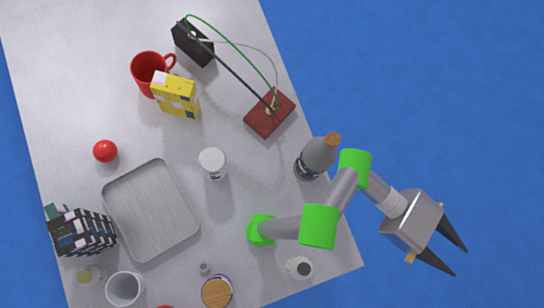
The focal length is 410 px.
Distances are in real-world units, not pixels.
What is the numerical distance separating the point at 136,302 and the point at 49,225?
304mm

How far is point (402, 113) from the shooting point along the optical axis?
79.97 inches

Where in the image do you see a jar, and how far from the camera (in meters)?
(217, 292), 0.866 meters

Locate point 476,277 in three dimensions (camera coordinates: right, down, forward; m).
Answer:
(0.938, 0.566, 1.876)

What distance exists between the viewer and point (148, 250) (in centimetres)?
101.3

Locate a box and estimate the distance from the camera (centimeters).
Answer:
(81,233), 81.1 centimeters

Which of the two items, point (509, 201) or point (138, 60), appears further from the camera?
point (509, 201)

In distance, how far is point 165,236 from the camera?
1.02m

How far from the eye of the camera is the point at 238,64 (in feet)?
3.79

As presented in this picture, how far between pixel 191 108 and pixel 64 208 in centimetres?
39.7

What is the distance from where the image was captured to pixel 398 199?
708 mm

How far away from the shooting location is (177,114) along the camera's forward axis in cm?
109.5

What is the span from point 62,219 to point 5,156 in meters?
1.26

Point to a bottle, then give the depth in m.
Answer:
[299,267], 0.916 m

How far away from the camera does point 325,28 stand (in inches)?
82.71

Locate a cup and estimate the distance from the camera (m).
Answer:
[124, 288], 0.984 m

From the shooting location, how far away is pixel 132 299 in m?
0.93

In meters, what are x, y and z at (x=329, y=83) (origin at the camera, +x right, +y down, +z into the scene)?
(0.285, -0.349, 2.031)

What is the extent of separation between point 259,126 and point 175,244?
1.213ft

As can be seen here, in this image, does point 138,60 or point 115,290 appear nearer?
point 115,290
